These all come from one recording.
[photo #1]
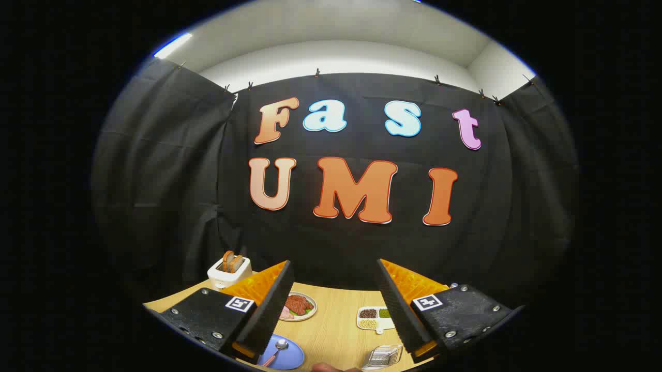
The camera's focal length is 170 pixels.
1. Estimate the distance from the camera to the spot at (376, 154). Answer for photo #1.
~29.6 inches
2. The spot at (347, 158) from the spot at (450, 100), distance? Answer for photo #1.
~30.0 inches
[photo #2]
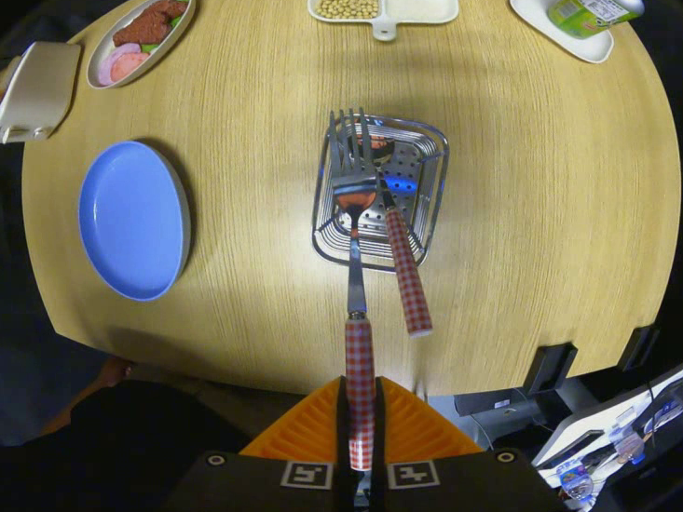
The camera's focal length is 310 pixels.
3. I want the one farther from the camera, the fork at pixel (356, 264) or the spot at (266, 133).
the spot at (266, 133)
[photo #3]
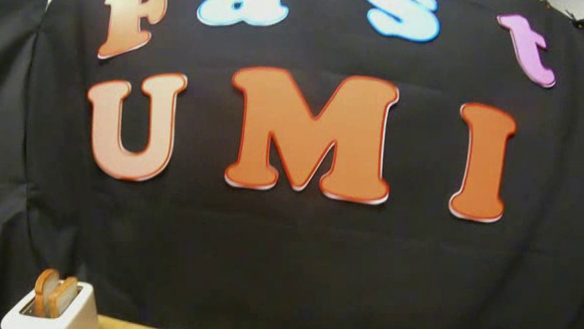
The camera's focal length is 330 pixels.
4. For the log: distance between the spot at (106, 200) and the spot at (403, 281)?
~31.6 inches
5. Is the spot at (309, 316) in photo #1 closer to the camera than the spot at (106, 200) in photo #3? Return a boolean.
true
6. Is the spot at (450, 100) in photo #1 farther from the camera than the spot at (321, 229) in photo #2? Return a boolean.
true
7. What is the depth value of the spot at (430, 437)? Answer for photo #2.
~3.2 inches
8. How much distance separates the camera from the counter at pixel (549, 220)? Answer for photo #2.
~9.5 inches
